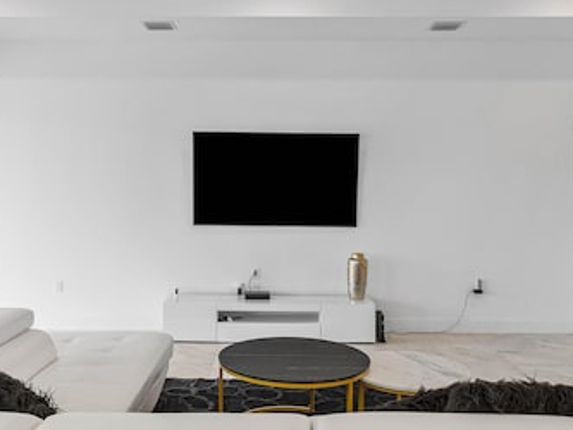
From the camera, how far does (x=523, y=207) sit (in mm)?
5218

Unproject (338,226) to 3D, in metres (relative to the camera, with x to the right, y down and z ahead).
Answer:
(0.46, 0.10, 5.17)

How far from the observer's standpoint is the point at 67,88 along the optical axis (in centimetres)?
511

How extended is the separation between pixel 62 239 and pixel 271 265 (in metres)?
1.92

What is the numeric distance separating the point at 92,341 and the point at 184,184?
2203 mm

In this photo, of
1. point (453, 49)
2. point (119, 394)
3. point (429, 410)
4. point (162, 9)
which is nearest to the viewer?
point (429, 410)

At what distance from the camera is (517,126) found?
518 centimetres

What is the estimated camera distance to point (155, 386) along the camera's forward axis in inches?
119

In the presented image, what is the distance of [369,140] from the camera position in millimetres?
5162

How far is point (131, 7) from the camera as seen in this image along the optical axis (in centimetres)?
426

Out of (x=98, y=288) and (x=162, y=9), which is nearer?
(x=162, y=9)

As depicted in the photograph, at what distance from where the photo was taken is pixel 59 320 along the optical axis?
17.1 feet

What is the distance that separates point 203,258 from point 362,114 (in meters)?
1.95

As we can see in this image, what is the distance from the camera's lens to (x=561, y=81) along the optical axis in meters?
5.13

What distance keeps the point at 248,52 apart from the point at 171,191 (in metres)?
1.44

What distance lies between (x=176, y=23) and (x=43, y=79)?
1.51 metres

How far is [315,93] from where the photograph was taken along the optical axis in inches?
201

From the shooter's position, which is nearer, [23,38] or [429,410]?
[429,410]

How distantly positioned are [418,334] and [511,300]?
0.91 m

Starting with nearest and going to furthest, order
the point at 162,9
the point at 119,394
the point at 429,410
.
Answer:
1. the point at 429,410
2. the point at 119,394
3. the point at 162,9

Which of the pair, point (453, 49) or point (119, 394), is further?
point (453, 49)

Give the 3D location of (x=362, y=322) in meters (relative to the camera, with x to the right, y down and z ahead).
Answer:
(0.63, 0.90, 4.83)

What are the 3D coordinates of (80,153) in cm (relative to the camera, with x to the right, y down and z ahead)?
(-188, -56, 515)
